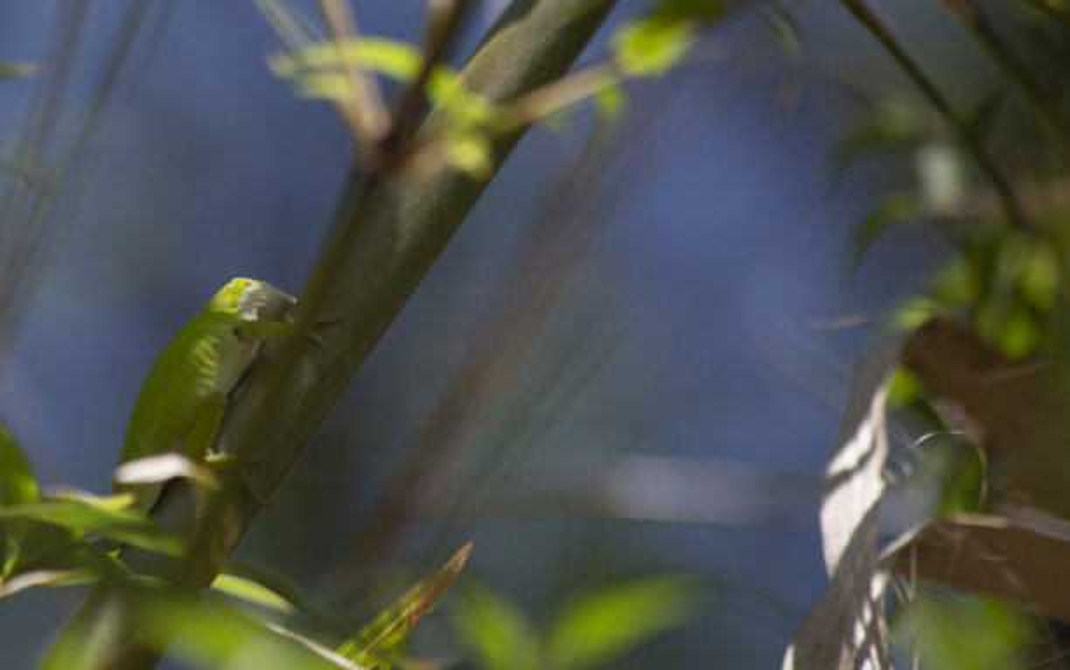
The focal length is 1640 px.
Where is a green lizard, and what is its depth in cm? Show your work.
Pixel: (201, 376)
Edge pixels: (121, 490), (266, 284)
Span in pixels = √((266 − 121)² + (490 − 284)²) = 252 px
Actual span ≈ 5.5 cm
Depth = focal length × actual span ÷ span in pixels = 1640 × 5.5 ÷ 252 = 35.8 cm
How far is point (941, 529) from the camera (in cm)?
22.5
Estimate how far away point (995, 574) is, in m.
0.233
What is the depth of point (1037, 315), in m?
0.284
